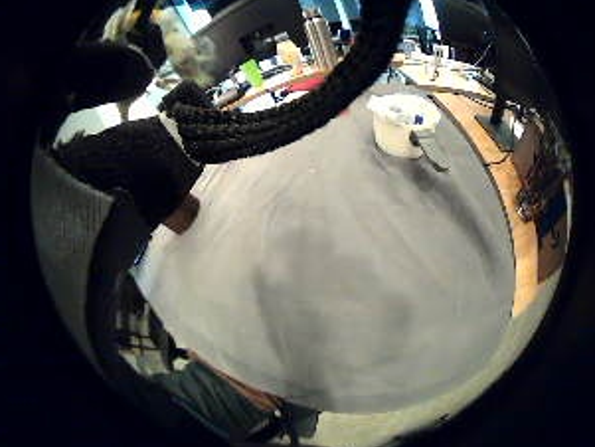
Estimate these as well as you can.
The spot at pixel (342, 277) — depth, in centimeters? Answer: roughly 17.9 cm
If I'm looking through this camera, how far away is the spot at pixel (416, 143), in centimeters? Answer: roughly 16.1 cm
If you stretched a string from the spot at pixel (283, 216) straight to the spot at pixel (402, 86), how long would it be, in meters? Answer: roughly 0.611 m
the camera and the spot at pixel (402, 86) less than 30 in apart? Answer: yes
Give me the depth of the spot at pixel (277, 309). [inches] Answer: roughly 7.4 in
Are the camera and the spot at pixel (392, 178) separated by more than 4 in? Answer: yes
